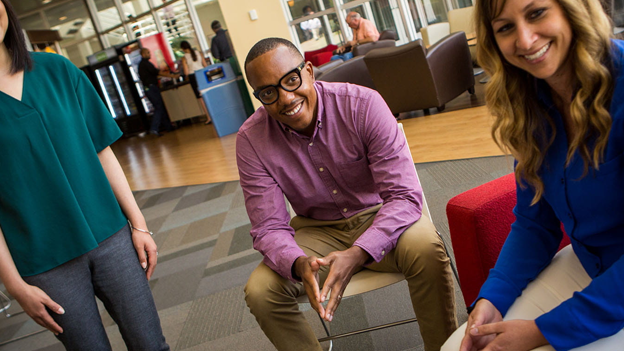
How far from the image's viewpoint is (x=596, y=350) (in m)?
1.03

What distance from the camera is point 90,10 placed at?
1471cm

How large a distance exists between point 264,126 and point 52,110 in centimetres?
73

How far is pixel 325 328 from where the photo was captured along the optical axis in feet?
7.07

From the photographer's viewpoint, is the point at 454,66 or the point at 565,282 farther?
the point at 454,66

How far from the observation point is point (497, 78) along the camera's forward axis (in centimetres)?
129

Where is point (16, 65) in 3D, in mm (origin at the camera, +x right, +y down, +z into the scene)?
(-846, -314, 1504)

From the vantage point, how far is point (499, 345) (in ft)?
3.59

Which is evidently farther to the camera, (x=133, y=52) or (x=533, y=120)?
(x=133, y=52)

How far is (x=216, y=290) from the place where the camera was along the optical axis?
3270 mm

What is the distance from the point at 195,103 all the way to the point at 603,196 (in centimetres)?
1178

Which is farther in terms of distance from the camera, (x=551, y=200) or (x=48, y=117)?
(x=48, y=117)

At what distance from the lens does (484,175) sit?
3631 mm

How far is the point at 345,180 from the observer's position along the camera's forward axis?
1.94m

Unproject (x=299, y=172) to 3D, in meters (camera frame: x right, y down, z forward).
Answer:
(-0.04, -0.01, 1.94)

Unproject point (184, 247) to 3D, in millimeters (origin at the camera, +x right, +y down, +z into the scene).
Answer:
(-1040, 590, 4299)

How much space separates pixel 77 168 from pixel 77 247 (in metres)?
0.23

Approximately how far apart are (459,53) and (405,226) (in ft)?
15.5

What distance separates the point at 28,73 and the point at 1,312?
10.6 feet

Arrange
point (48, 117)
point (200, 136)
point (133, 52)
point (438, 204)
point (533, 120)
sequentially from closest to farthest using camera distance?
point (533, 120), point (48, 117), point (438, 204), point (200, 136), point (133, 52)

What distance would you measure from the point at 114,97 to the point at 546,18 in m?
14.1

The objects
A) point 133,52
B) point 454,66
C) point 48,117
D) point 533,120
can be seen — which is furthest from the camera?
point 133,52

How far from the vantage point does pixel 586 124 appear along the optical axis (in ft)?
3.67
